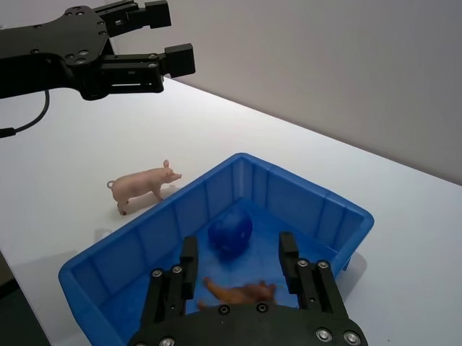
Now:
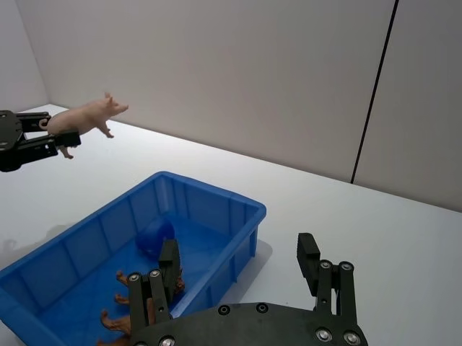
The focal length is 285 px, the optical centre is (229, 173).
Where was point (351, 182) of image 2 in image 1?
out of view
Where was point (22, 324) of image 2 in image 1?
[96, 330]
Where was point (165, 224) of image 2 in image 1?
[245, 218]
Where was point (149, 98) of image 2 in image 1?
[223, 61]
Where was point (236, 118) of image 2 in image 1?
[324, 92]
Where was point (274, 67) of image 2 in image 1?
[390, 31]
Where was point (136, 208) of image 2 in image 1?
[211, 194]
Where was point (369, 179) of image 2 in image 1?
out of view
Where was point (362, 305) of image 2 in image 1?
out of view
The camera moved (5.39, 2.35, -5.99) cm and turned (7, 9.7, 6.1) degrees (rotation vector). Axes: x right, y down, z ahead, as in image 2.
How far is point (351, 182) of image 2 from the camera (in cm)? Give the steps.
Same point in image 1: out of view, so can't triangulate
Depth by eye ≈ 52.9 cm
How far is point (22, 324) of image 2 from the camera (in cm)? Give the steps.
Same point in image 1: (96, 330)
Lens distortion: small
Corrected for the turn = (96, 330) rotated by (-7, -9.7, -6.1) degrees = (40, 418)
Parallax in y = 418 - 324 = 94 px
Pixels from centre = 418 - 173 = 245 px
Depth = (focal length × move down - pixels from centre × move ahead) / parallax = (285 × 2.35 - 245 × (-5.99)) / 94 = (669.75 - (-1467.55)) / 94 = 2137.3 / 94 = 22.7 cm
